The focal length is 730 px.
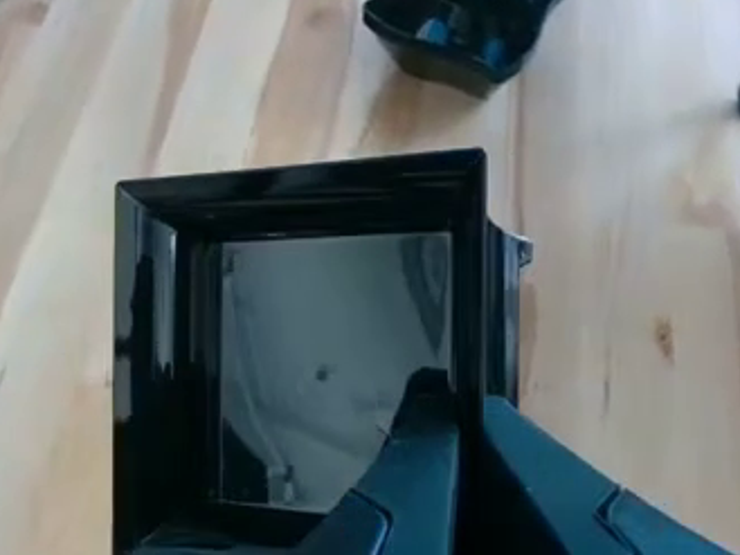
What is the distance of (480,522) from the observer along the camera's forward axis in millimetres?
93

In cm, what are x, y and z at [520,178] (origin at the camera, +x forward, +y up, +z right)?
(38.2, 5.1, 7.9)

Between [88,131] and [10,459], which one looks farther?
[88,131]

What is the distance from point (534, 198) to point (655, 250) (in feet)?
0.217

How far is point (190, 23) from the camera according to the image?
0.436 meters

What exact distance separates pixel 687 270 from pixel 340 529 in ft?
1.086

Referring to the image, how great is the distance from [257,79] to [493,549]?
1.198 ft

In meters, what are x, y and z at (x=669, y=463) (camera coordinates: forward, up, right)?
(0.305, -0.080, 0.129)

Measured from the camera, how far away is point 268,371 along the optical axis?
13.5 cm

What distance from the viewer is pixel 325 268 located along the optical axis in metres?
0.135

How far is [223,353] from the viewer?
0.451 ft

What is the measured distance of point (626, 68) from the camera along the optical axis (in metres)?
0.425

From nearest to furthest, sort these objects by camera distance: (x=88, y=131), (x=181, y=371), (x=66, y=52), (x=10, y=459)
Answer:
(x=181, y=371), (x=10, y=459), (x=88, y=131), (x=66, y=52)

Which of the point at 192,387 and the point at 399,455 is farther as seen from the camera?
the point at 192,387

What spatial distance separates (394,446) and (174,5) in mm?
417

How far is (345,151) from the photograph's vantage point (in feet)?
1.281

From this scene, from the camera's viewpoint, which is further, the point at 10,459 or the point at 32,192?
the point at 32,192

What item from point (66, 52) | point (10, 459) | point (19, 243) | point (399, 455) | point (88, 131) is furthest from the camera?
point (66, 52)

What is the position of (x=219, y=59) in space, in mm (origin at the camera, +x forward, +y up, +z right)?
(422, 122, -84)

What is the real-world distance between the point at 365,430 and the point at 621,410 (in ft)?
0.724

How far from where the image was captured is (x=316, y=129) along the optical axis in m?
0.397

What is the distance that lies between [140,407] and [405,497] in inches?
2.65

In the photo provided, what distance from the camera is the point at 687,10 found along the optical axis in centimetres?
45.2
